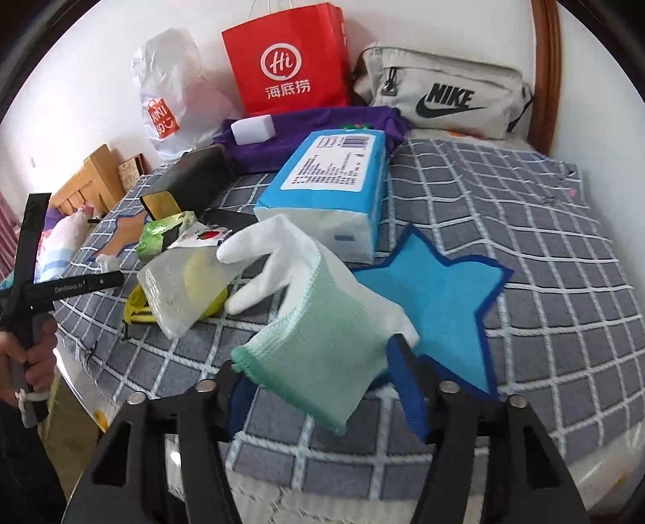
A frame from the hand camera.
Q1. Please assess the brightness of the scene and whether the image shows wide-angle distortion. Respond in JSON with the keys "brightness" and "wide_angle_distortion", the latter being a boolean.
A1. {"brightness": "well lit", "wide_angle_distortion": true}

Q2. distance between the point at (392, 275) and the blue star seen at (435, 290), in centimeters? No need to be exact. Say it as you would aloud.
A2. three centimetres

Q3. Tell me how far into the scene the blue star seen at (435, 290) sits, measured from the camera. [centimeters] No need to be exact. Say it as you would aloud.
A3. seventeen centimetres

Q4. How long would a straight line from the tissue pack seen at (327, 177) to the point at (236, 150) be, in centimeters? No need to be exact. Say it as you would aloud.
A4. thirty-three centimetres

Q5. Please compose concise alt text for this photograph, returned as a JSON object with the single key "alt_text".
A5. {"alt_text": "A wide-angle view of a bed with a grey checked cover, on which lie a glove, a star-shaped item, packaged goods and several bags, with black gripper jaws in the foreground."}

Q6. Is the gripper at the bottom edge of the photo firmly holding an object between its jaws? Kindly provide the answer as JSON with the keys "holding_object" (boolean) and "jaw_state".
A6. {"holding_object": false, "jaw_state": "open"}

